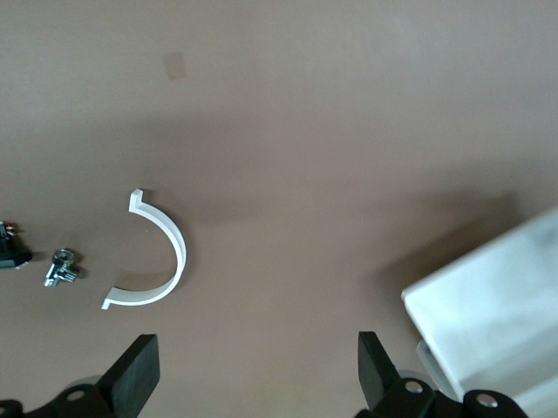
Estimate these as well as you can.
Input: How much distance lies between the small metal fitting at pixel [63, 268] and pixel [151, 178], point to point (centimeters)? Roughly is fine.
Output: around 19 centimeters
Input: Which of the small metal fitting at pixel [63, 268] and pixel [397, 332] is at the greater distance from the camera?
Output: pixel [397, 332]
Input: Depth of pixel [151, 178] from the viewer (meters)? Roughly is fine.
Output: around 0.45 meters
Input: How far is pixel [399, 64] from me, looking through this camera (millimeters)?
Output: around 410 millimeters
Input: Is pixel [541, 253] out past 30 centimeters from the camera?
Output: yep
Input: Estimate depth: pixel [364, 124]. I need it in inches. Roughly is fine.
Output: around 17 inches
